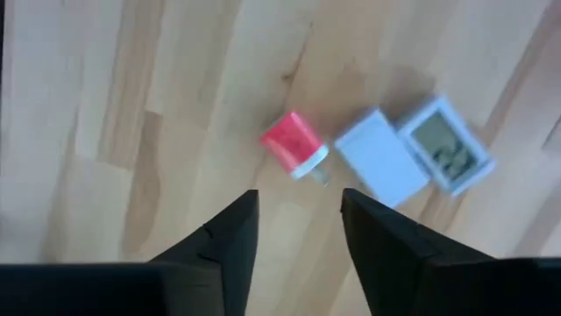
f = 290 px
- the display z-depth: 18.5 cm
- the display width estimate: 3.5 cm
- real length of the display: 6.4 cm
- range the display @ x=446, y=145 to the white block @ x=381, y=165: 4.3 cm
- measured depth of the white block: 18.8 cm
